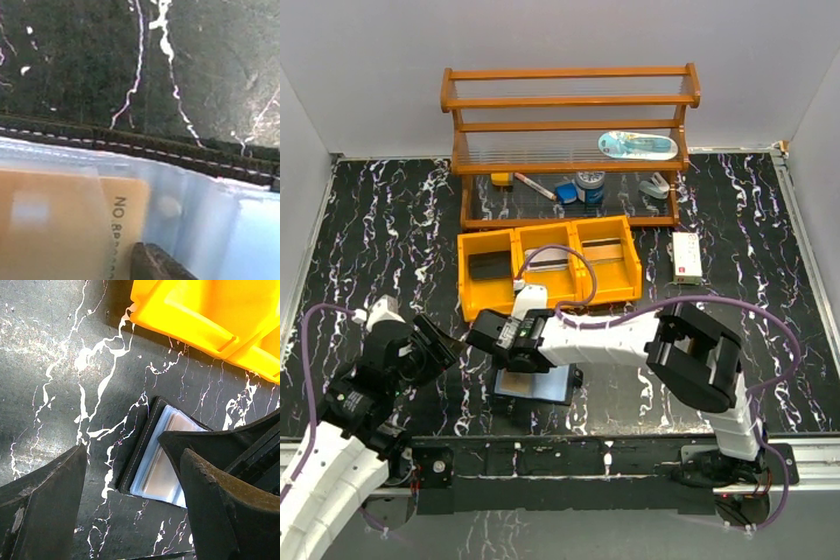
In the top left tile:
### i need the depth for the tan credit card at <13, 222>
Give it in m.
0.139 m

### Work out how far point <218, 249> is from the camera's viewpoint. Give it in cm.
14.3 cm

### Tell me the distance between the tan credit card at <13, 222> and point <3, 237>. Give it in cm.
0.5 cm

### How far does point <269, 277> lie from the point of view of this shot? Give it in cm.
14.6 cm

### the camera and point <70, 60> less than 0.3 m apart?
yes

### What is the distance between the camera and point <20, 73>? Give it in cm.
14.2 cm

